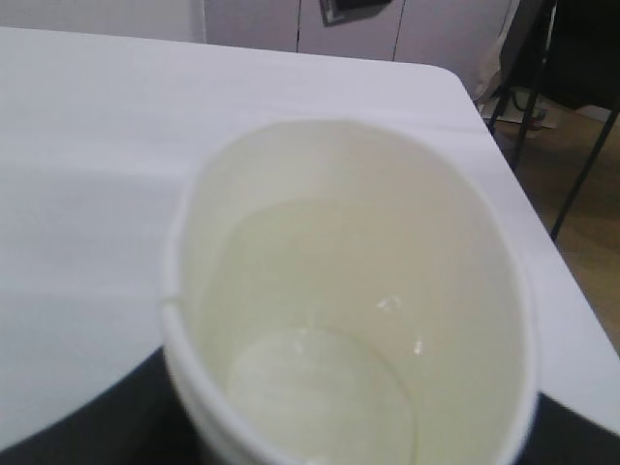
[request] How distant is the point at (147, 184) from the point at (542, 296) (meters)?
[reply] 0.213 meters.
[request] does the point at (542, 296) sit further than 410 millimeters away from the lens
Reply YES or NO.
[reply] NO.
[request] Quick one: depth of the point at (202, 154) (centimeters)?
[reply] 29.6 centimeters.
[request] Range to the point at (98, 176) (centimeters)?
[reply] 26.9 centimeters.
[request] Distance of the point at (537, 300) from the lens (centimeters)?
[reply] 22.5 centimeters.
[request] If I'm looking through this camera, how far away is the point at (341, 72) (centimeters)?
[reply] 41.5 centimeters.
